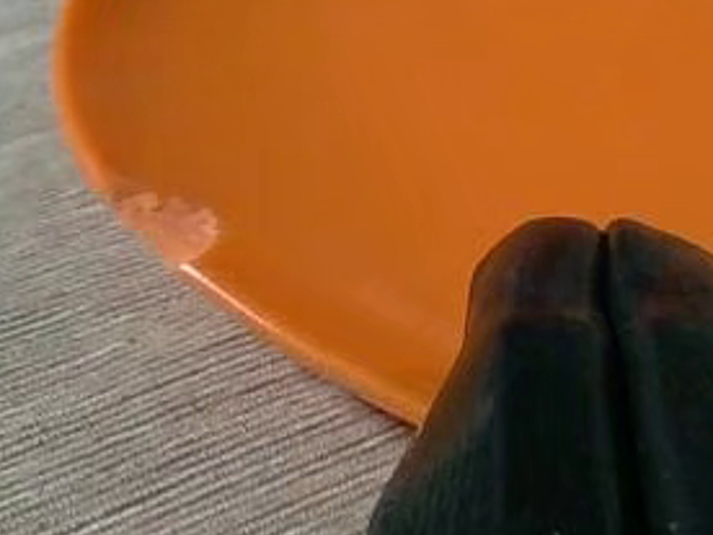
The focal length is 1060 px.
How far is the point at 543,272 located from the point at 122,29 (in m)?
0.109

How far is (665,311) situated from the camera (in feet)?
0.245

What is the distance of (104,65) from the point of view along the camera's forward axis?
167 mm

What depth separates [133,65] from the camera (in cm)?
16.9

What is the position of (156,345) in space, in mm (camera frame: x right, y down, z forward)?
(-24, 9, 134)

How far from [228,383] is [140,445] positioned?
0.012 metres

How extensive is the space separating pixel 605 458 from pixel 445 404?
1.6 cm

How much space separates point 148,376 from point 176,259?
0.047 feet

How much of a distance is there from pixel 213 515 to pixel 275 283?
0.030 metres

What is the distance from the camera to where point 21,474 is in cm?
12.3

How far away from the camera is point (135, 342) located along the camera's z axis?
135mm

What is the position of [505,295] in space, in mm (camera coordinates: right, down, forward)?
(12, 2, 84)

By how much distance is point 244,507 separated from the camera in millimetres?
116

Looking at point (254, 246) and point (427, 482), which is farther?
point (254, 246)

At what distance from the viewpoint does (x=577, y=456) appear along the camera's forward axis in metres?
0.063

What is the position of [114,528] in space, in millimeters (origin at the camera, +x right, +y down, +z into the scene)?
(-25, 27, 117)

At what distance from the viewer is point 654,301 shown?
77 millimetres

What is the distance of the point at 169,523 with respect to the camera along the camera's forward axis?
116 mm

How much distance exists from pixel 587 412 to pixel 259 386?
0.222ft
